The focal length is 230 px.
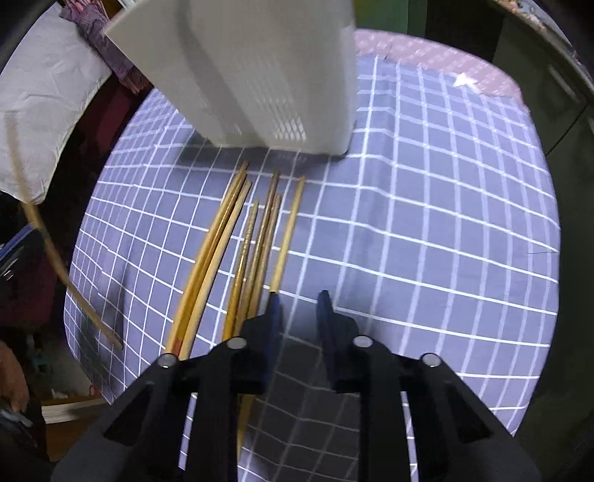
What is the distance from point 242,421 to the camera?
0.132m

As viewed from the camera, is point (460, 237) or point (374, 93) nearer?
point (460, 237)

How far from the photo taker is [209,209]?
18.0 centimetres

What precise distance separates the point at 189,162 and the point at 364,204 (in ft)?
0.559

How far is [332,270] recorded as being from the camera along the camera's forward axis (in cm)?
14.6

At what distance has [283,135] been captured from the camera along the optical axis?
0.155 metres

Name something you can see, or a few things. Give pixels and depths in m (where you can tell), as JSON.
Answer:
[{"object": "holder", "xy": [260, 74], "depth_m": 0.097}, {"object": "lifted chopstick", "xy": [48, 245]}]

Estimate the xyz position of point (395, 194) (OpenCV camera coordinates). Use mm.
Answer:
(71, -35, 148)

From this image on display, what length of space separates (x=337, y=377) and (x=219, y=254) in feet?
0.415

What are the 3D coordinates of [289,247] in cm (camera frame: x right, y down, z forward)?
(-0.4, 0.1, 15.6)

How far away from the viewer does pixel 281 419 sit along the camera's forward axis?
0.418 ft

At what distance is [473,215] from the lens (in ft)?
0.426

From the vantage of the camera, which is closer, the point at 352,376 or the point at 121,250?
the point at 352,376

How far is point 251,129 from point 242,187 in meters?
0.047

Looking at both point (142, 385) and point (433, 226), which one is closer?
point (142, 385)

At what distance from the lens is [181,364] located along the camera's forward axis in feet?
0.216

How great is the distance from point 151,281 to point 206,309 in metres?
0.069

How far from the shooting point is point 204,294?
16.0 cm
